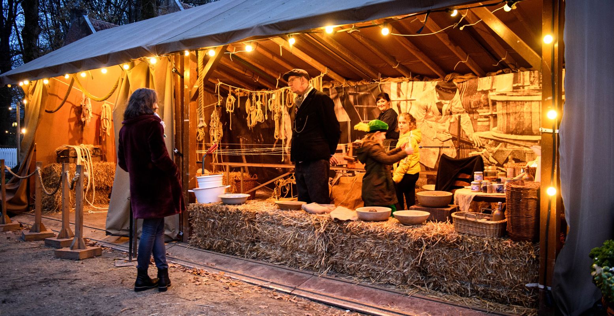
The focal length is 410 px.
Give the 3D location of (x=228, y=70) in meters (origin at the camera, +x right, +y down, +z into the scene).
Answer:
(-1.54, -1.72, 8.02)

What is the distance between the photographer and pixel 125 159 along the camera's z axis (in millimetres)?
3637

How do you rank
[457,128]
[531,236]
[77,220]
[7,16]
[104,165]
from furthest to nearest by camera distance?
[7,16], [104,165], [457,128], [77,220], [531,236]

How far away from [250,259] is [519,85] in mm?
4581

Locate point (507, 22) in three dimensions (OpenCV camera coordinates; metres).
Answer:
(2.37, -1.60, 4.84)

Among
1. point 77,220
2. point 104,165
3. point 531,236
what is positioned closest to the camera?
point 531,236

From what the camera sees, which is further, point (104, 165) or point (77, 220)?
point (104, 165)

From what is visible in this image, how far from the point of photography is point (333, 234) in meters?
3.80

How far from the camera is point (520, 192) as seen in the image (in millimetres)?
2984

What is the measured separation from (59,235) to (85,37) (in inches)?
225

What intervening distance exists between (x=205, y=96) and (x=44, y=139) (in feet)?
10.6

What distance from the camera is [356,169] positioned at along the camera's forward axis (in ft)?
21.3

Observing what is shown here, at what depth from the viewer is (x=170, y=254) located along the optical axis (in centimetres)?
459

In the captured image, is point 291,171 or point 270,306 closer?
point 270,306

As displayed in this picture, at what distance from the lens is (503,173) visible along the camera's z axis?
5117mm

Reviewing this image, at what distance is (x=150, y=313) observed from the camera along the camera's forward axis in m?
3.01

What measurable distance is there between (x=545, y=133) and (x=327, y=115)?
86.8 inches

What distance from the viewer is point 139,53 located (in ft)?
15.8

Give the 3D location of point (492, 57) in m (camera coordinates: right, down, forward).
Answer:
(2.70, -1.46, 5.96)

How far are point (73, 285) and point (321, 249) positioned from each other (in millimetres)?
2213

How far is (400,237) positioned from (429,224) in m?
0.34

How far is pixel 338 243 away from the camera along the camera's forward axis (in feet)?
12.4

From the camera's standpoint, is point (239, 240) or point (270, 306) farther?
point (239, 240)
